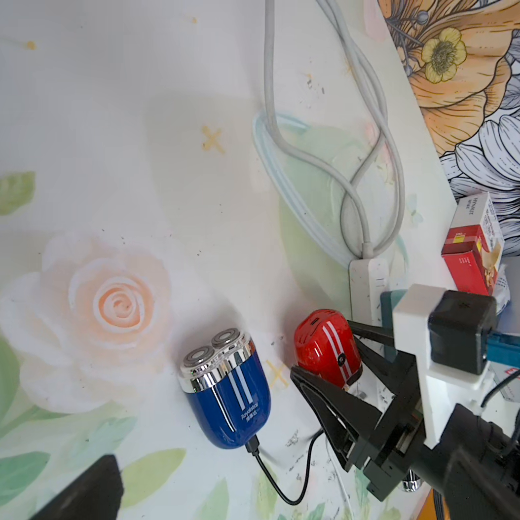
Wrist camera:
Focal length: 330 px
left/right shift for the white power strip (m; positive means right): +0.08
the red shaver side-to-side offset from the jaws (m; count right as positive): +0.03
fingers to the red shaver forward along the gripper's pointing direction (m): 0.16
